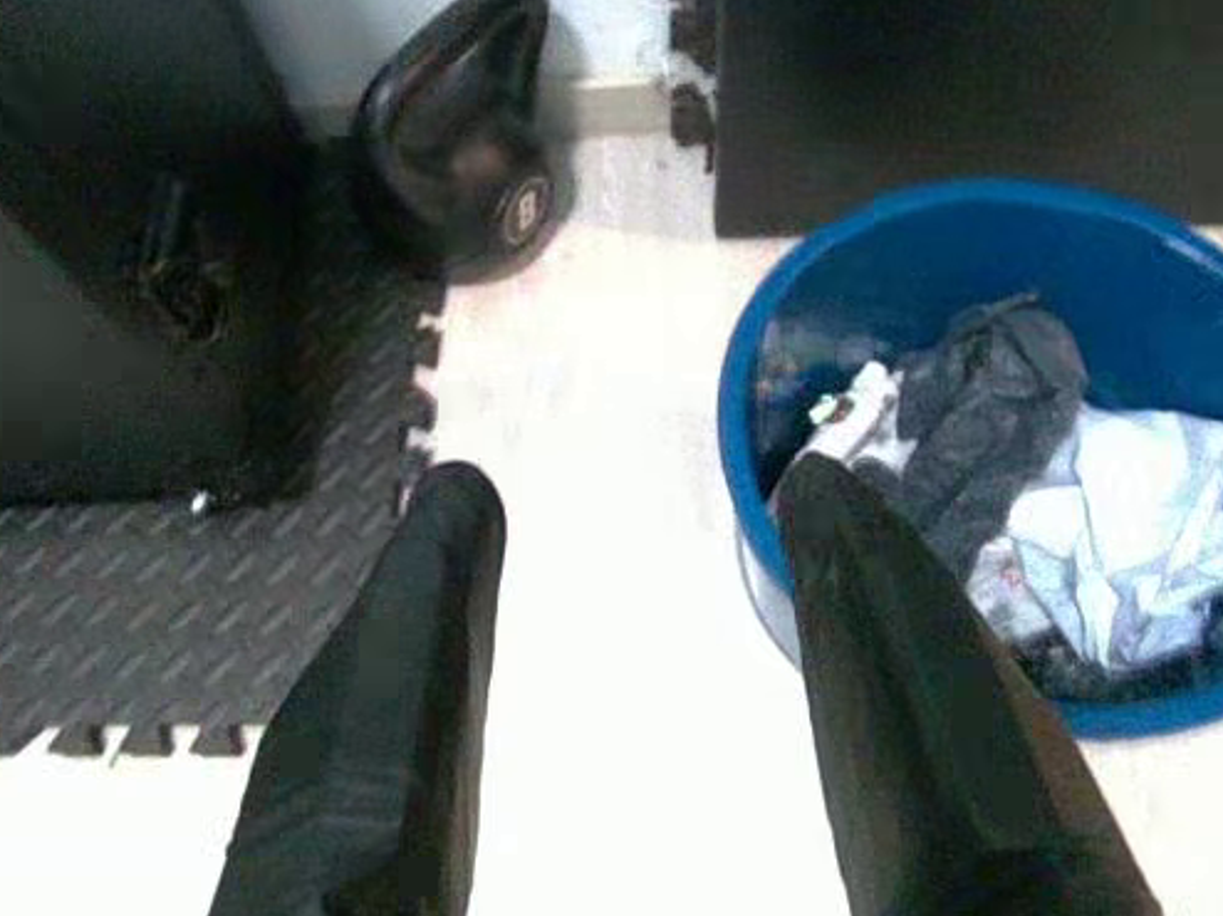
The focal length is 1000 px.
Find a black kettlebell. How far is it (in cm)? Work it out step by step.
Location: (449, 157)
Edge pixels: (448, 5), (456, 272)
Apparent span = √((456 - 448)² + (272 - 5)²) = 267 px
True span ≈ 23.2 cm
Distance = focal length × true span / apparent span = 1000 × 23.2 / 267 = 86.9 cm
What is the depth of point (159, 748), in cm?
71.8
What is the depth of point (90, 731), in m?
0.729
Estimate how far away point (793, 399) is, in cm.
66.2
